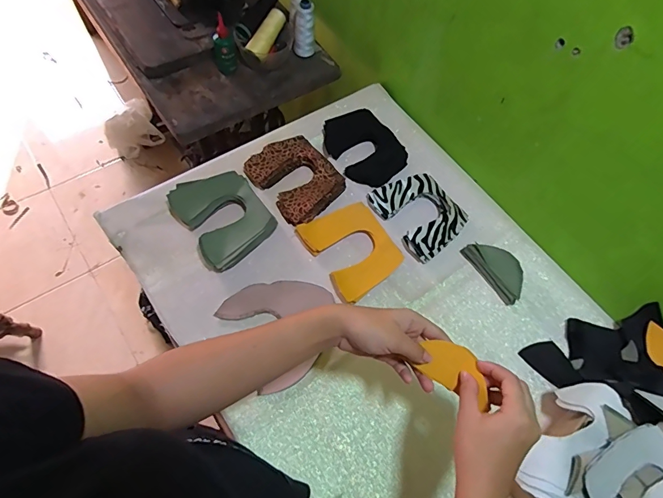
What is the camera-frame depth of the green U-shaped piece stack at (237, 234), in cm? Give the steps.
Opposite edges: (177, 183), (233, 266)
Real size across the line of sight ≈ 16.4 cm
Size in the image = √((233 − 177)² + (266 − 183)²) = 100 px
Focal length ≈ 410 px
Depth = focal length × real size / size in the image = 410 × 16.4 / 100 = 67.2 cm
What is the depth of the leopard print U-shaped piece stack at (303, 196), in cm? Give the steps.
Opposite edges: (266, 145), (325, 209)
Real size across the line of sight ≈ 15.6 cm
Size in the image = √((325 − 266)² + (209 − 145)²) = 87 px
Depth = focal length × real size / size in the image = 410 × 15.6 / 87 = 73.5 cm
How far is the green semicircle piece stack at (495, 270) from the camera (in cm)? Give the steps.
Opposite edges: (469, 244), (518, 299)
Real size across the line of sight ≈ 12.4 cm
Size in the image = √((518 − 469)² + (299 − 244)²) = 74 px
Depth = focal length × real size / size in the image = 410 × 12.4 / 74 = 68.7 cm
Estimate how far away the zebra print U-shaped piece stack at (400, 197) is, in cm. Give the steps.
Opposite edges: (388, 182), (446, 246)
Real size across the line of sight ≈ 15.2 cm
Size in the image = √((446 − 388)² + (246 − 182)²) = 86 px
Depth = focal length × real size / size in the image = 410 × 15.2 / 86 = 72.5 cm
